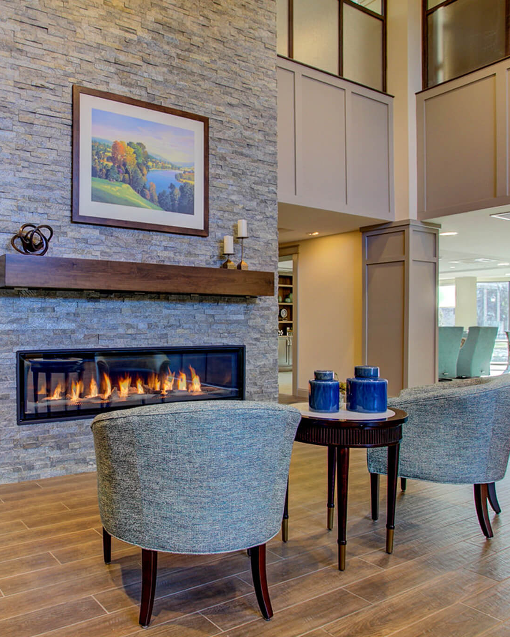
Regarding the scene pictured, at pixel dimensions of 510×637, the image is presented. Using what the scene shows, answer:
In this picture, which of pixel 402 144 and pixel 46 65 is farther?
pixel 402 144

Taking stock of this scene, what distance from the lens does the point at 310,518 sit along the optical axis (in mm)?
2828

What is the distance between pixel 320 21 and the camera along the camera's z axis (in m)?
5.61

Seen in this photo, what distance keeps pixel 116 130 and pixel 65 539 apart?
2703mm

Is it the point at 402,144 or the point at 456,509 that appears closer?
the point at 456,509

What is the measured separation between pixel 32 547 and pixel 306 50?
5.07m

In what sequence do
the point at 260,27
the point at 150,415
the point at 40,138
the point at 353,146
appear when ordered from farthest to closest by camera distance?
the point at 353,146 > the point at 260,27 > the point at 40,138 > the point at 150,415

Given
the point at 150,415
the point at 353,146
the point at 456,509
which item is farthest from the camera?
the point at 353,146

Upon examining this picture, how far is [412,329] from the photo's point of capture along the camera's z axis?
5.96 m

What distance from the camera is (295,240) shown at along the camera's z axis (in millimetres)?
7359

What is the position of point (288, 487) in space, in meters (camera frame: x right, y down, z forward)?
(0.21, 1.03, 3.30)

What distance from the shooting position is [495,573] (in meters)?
2.17

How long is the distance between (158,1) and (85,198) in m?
1.63

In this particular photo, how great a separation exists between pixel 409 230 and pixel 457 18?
7.70ft

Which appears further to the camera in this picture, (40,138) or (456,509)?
(40,138)

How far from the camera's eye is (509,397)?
2.59 m

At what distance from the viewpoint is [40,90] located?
3.52m

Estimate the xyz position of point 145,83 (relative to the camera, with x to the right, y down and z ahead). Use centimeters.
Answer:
(-81, -173, 395)

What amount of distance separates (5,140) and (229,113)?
1.78 metres

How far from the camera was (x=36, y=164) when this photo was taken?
350 cm

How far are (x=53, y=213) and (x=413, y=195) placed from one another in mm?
3988

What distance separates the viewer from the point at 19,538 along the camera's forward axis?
2.56 meters

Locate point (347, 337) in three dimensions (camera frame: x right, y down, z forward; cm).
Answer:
(115, 24, 670)
